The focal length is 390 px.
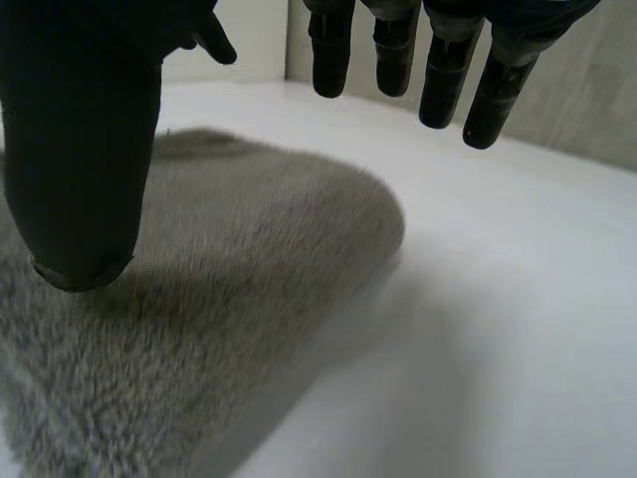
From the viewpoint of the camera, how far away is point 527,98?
57.9 centimetres

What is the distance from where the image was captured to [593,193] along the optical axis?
1.367 feet

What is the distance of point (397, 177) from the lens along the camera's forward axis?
394 millimetres

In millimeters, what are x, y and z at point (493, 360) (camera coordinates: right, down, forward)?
(86, 61, 189)

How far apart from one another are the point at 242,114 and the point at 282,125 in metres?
0.081

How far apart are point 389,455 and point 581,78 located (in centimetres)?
58.7

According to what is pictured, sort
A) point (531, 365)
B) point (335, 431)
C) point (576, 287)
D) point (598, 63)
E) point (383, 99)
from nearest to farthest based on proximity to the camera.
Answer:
point (335, 431) < point (531, 365) < point (576, 287) < point (598, 63) < point (383, 99)

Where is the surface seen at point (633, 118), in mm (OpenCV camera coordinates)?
(411, -152, 502)

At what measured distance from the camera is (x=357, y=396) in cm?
16.4

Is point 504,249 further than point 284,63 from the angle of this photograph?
No

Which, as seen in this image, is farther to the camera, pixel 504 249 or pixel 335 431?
pixel 504 249

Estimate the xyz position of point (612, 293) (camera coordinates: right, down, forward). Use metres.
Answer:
(0.191, 0.037, 0.249)

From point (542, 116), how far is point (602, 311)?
0.436m

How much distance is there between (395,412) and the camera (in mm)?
159

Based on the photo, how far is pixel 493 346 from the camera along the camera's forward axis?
198mm

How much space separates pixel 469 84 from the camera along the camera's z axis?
630 millimetres

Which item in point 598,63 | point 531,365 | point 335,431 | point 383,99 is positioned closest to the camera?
point 335,431

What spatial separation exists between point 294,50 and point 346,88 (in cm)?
16.7

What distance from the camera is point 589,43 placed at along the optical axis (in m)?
0.509

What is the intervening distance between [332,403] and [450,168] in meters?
0.342

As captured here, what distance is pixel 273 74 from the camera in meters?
0.856

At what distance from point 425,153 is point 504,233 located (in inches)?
7.79

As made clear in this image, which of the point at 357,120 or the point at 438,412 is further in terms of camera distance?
the point at 357,120
